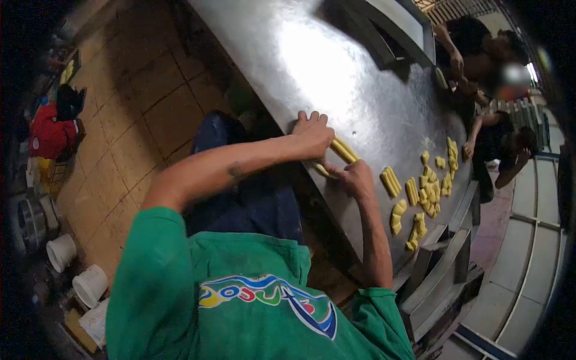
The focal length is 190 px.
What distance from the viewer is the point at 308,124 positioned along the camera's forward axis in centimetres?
35.5

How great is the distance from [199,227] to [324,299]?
1.014 feet

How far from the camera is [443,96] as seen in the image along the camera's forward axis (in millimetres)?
588

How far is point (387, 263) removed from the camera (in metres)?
0.341

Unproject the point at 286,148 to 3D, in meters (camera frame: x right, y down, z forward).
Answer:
(-0.008, -0.063, 0.299)

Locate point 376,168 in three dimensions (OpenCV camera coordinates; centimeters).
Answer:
(23.7, -5.1, 47.4)

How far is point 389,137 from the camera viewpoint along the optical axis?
48.2 centimetres

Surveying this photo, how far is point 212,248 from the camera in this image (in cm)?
35.5

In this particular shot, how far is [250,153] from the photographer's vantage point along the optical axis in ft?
0.868

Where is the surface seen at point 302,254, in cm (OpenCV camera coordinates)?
(2.9, 16.8, 44.1)

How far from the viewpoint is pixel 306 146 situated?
319mm

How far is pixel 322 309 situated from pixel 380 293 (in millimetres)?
117

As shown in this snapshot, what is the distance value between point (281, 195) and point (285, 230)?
0.084m

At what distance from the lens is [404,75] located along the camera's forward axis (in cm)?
48.7

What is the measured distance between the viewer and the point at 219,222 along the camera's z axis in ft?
1.277
